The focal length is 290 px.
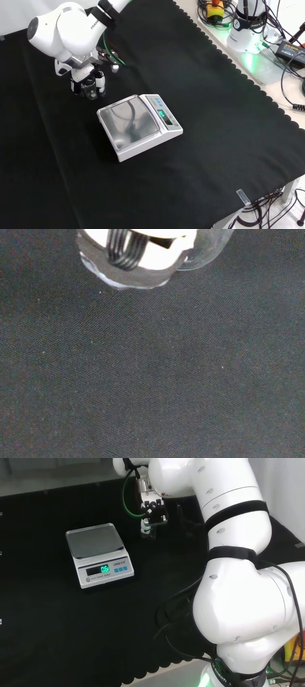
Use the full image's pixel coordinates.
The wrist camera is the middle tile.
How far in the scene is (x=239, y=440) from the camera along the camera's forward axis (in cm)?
12.9

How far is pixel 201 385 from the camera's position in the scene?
0.440 ft

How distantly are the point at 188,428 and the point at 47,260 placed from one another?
0.10 m

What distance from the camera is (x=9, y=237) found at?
0.15 meters

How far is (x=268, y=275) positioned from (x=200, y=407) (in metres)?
0.08

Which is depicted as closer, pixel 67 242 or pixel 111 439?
pixel 111 439

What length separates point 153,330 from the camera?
0.458 ft

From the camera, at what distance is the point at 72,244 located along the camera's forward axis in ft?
0.49

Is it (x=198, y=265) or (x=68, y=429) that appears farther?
(x=198, y=265)

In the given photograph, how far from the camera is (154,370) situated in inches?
5.28

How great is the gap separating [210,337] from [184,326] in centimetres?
1.4

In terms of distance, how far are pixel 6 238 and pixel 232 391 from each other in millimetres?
133

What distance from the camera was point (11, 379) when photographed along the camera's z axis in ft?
0.41

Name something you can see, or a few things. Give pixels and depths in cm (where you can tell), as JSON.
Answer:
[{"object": "cloth", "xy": [152, 372], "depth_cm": 13.4}, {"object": "beaker", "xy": [209, 247]}]

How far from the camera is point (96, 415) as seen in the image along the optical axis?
126mm

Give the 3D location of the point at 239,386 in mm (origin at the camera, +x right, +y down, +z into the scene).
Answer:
(40, 20, 136)

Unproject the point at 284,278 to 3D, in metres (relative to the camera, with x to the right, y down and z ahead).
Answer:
(0.069, -0.035, 0.155)

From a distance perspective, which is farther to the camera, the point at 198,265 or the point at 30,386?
the point at 198,265
